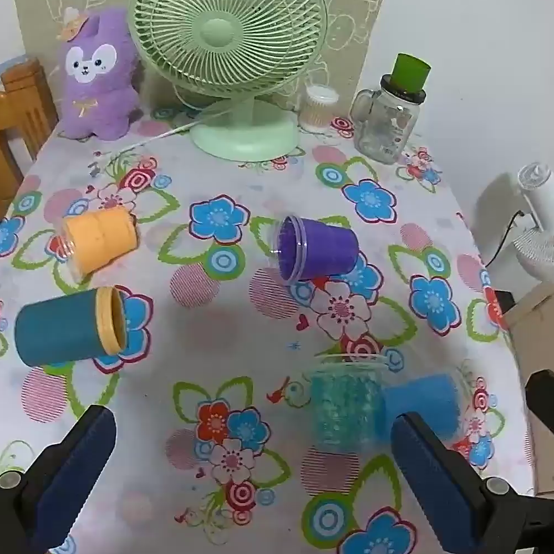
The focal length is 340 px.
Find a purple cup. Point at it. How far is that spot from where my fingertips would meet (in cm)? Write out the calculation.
Where the fingertips would meet: at (250, 399), depth ~ 13.1 cm
Purple cup: at (307, 249), depth ~ 32.2 cm
Forward = object depth - fingertip depth = 32.2 - 13.1 = 19.1 cm
Right of the fingertips ~ 5.5 cm
Down from the fingertips ~ -9.5 cm
Straight-line distance = sqrt(forward**2 + right**2 + down**2) = sqrt(19.1**2 + 5.5**2 + (-9.5)**2) = 22.0 cm
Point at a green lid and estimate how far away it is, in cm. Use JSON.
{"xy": [408, 76], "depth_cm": 36.5}
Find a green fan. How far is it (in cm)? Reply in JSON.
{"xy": [230, 19], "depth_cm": 24.3}
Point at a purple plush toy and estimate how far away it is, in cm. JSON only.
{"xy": [101, 98], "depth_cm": 41.3}
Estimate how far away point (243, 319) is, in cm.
35.4
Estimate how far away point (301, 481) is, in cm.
28.5
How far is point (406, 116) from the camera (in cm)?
41.6
